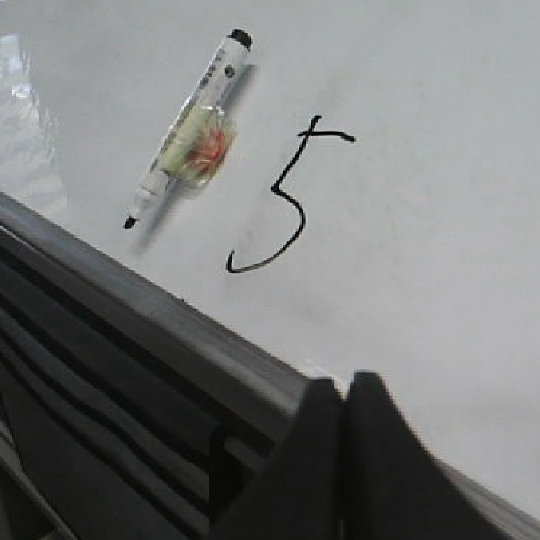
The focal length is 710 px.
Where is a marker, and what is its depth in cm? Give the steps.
Location: (231, 55)
Opposite edges: (128, 228), (246, 33)
Apparent size = sqrt((246 - 128)^2 + (228 - 33)^2) = 228 px
Actual size: about 13.9 cm
Depth = focal length * actual size / apparent size = 710 * 13.9 / 228 = 43.3 cm
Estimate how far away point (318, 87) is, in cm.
39.8
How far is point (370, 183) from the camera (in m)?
0.355
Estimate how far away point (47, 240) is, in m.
0.477
